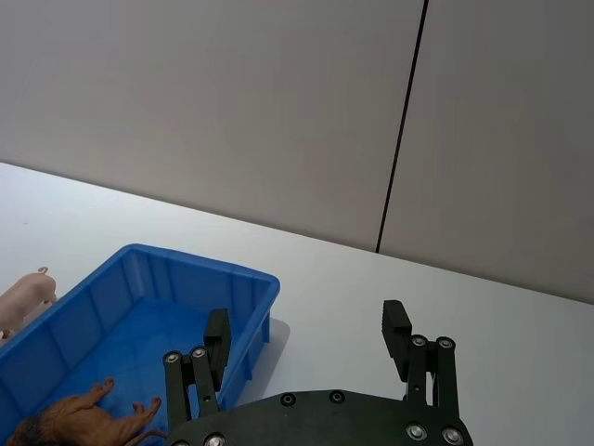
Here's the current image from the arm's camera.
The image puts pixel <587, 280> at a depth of 44.1 centimeters.
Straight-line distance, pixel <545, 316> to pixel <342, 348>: 25.3 centimeters.
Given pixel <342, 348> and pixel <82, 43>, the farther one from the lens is pixel <82, 43>.
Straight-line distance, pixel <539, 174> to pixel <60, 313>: 50.0 centimeters.
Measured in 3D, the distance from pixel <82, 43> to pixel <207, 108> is 21.3 centimeters.
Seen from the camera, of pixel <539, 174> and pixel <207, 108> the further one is pixel <207, 108>.
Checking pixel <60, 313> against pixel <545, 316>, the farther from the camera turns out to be pixel <545, 316>.
